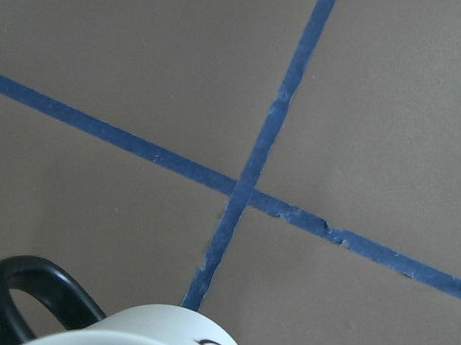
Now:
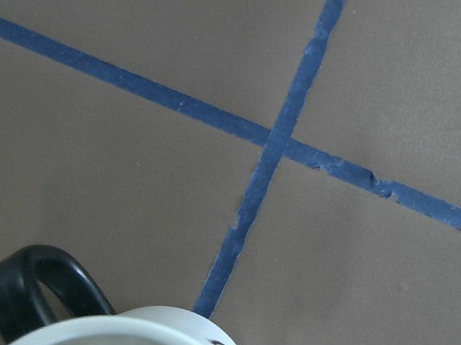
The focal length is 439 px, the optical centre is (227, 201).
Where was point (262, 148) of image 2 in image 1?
[229, 198]
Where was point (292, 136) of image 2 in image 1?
[256, 187]
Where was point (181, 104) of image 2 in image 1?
[157, 156]
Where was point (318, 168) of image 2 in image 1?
[278, 217]
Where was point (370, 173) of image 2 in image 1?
[324, 222]
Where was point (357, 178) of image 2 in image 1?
[312, 226]
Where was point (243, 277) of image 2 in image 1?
[209, 314]
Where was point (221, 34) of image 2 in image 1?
[195, 93]
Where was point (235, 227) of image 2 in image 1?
[202, 268]
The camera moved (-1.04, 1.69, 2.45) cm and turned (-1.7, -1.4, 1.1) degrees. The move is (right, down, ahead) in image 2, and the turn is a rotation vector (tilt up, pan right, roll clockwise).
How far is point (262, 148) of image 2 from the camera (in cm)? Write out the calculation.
In image 1: (229, 198)
Lens distortion: small
Without the rotation = (229, 198) rotated by (1.7, 1.4, -1.1) degrees = (240, 185)
Parallax in y = 185 - 148 = 37 px
Pixels from centre = 185 - 201 = -16 px
Depth = (focal length * move down - pixels from centre * move ahead) / parallax = (439 * 1.69 - (-16) * 2.45) / 37 = (741.91 - (-39.2)) / 37 = 781.11 / 37 = 21.1 cm
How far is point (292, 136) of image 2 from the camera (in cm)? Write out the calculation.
In image 1: (256, 187)
Lens distortion: small
Without the rotation = (256, 187) rotated by (1.7, 1.4, -1.1) degrees = (266, 173)
Parallax in y = 173 - 136 = 37 px
Pixels from centre = 173 - 201 = -28 px
Depth = (focal length * move down - pixels from centre * move ahead) / parallax = (439 * 1.69 - (-28) * 2.45) / 37 = (741.91 - (-68.6)) / 37 = 810.51 / 37 = 21.9 cm
